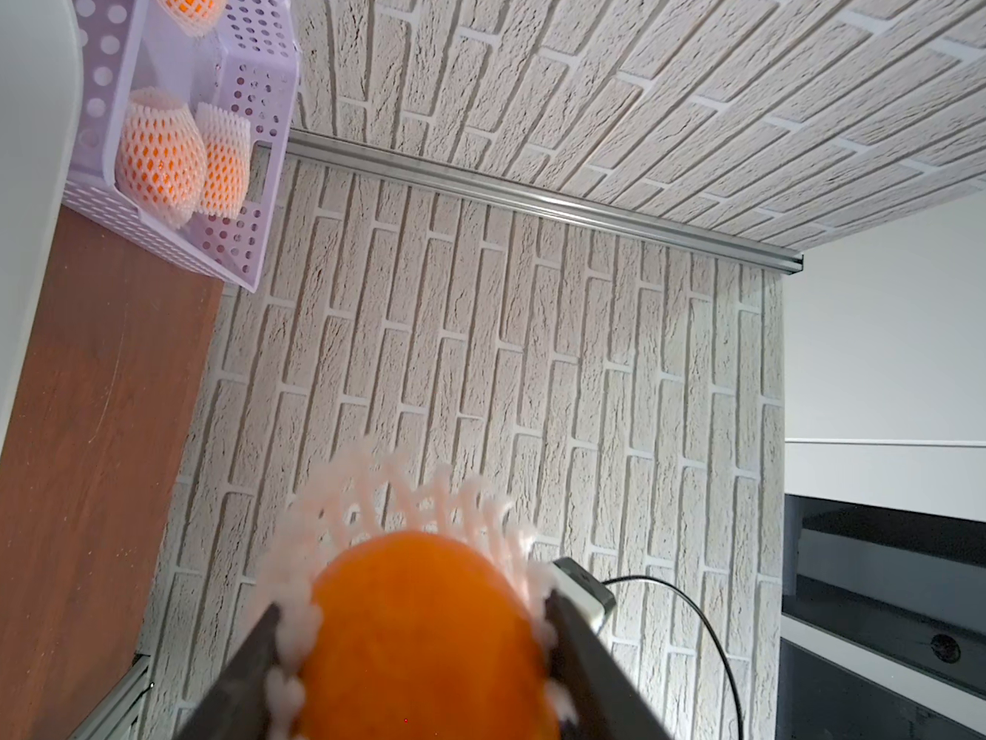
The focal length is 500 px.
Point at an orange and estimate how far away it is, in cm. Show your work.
Position in the image: (421, 673)
Edge pixels: (315, 646), (538, 646)
Size in pixels = 538 - 315 = 223 px
Real size ≈ 3.6 cm
Depth = focal length × real size / size in pixels = 500 × 3.6 / 223 = 8.1 cm
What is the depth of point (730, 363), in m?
0.833
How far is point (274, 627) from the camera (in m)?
0.085
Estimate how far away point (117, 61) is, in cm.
23.5
